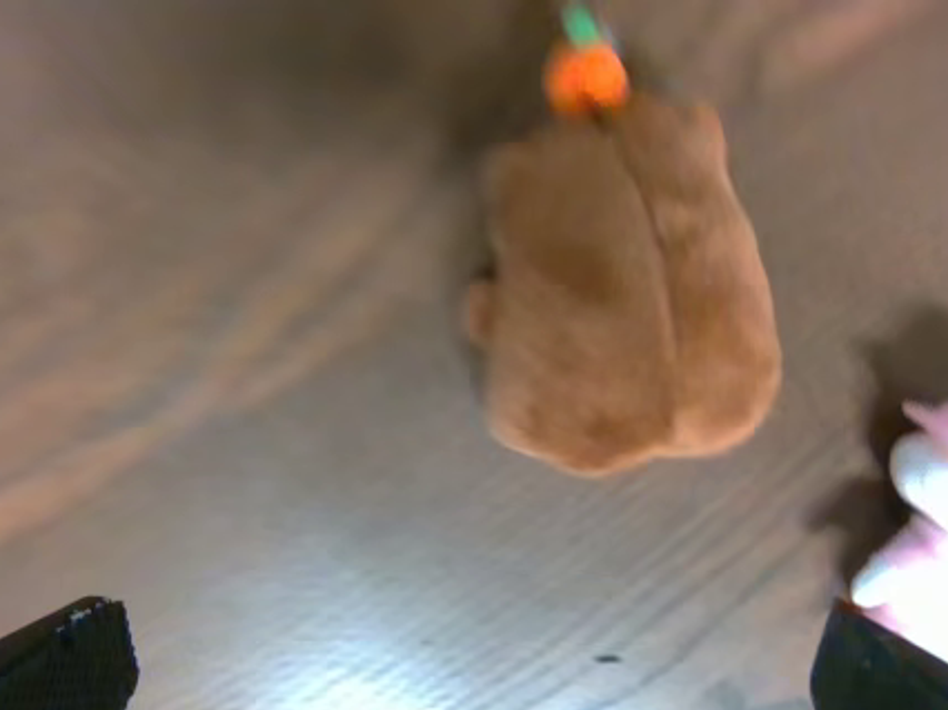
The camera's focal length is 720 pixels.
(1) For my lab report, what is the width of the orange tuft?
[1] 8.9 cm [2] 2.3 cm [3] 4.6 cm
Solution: 2
